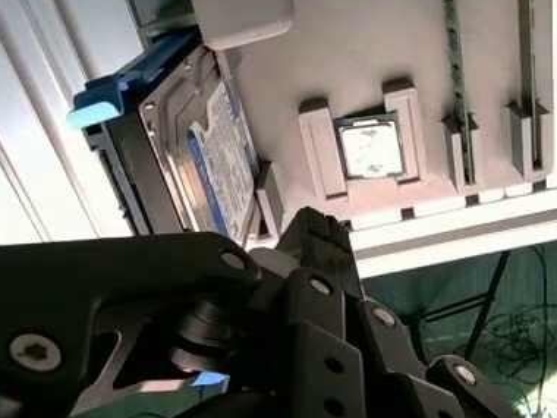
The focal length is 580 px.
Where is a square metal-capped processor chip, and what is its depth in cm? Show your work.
Pixel: (370, 140)
Endpoints: (366, 118), (375, 178)
Span in the image = √((375 − 366)² + (178 − 118)²) = 61 px
Physical span ≈ 3.4 cm
Depth = focal length × physical span / span in the image = 580 × 3.4 / 61 = 32.3 cm
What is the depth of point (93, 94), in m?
0.179
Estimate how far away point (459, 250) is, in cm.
37.7
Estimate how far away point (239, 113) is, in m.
0.316
